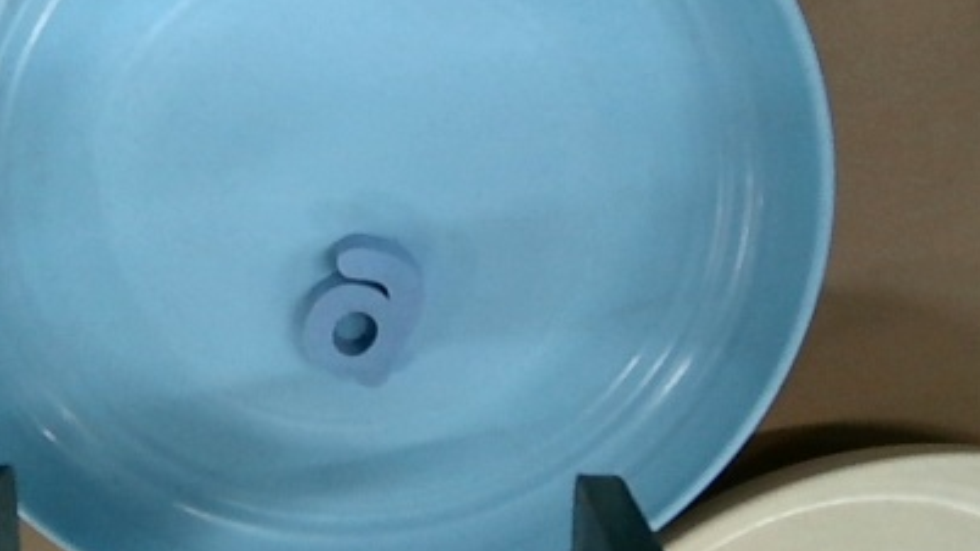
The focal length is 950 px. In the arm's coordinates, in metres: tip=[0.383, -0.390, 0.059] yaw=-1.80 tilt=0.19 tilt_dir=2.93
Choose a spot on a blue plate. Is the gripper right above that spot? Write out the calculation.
Blue plate: at (344, 169)
Spot straight below the gripper: (309, 368)
Error right in the image ≈ 0.009 m
Error up in the image ≈ 0.045 m
Image right, in the arm's axes = (cos(yaw), sin(yaw)) = (cos(-1.80), sin(-1.80)) = (-0.227, -0.974)
Image up, in the arm's axes = (-sin(yaw), cos(yaw)) = (0.974, -0.227)
Move = error right × image right + error up × image up = 0.009 × (-0.227, -0.974) + 0.045 × (0.974, -0.227) = (0.042, -0.019) m
Target = tip + move = (0.383, -0.390) + (0.042, -0.019) = (0.425, -0.409) m
Distance to move = √(0.042² + (-0.019)²) = 0.046 m
Lined up (within 0.02 m)? 0.046 ≥ 0.02, so no
